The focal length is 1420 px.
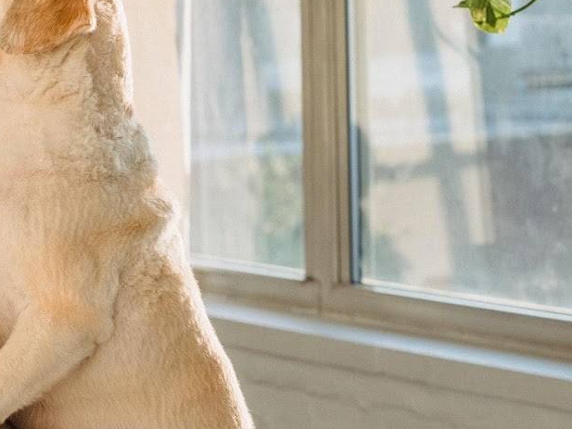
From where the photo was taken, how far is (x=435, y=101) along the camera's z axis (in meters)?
2.80

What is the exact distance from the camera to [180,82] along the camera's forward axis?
2966 millimetres

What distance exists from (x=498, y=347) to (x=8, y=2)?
1602mm

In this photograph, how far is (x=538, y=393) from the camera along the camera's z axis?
244 centimetres

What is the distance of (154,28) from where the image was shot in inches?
117

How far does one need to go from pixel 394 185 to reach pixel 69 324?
1.83 meters

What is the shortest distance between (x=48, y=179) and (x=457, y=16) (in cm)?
167

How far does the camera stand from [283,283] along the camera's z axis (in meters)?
3.10

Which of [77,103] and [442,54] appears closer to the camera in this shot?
[77,103]

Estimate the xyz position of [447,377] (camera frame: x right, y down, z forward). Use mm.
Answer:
(288, 294, 2597)

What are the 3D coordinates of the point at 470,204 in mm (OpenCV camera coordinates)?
(350, -20, 2748)

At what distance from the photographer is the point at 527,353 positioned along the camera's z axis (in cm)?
261

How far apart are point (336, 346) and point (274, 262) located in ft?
1.39

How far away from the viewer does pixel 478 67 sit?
107 inches

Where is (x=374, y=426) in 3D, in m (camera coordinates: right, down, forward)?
(0.17, 0.40, 2.74)

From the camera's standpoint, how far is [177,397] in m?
1.19

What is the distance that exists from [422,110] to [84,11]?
165 centimetres

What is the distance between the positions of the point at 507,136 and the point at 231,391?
153cm

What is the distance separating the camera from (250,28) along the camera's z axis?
3.16 meters

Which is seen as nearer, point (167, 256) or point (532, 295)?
point (167, 256)
